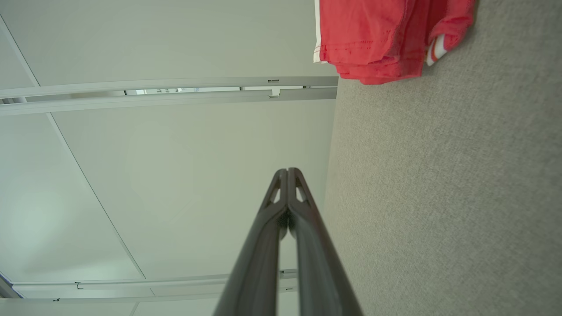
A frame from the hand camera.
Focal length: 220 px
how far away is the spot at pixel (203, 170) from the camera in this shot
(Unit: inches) 32.7 inches
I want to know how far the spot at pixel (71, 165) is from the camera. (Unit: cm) 77.3 centimetres
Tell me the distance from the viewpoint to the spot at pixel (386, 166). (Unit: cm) 23.8 centimetres
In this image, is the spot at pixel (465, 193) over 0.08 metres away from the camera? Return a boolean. true
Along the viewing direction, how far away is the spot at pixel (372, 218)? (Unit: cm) 27.8 centimetres
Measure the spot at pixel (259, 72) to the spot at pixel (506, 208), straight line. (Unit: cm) 67.4 centimetres
